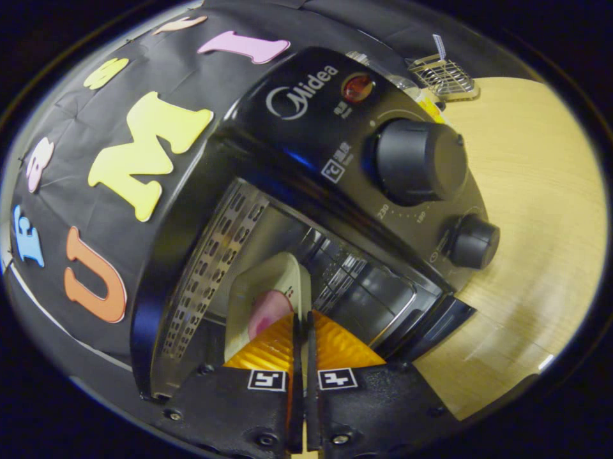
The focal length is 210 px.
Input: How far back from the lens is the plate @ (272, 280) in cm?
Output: approx. 19.1 centimetres
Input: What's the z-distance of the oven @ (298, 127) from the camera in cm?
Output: approx. 5.6 centimetres
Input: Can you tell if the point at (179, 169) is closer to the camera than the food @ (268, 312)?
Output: no
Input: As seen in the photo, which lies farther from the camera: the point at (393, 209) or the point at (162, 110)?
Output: the point at (162, 110)
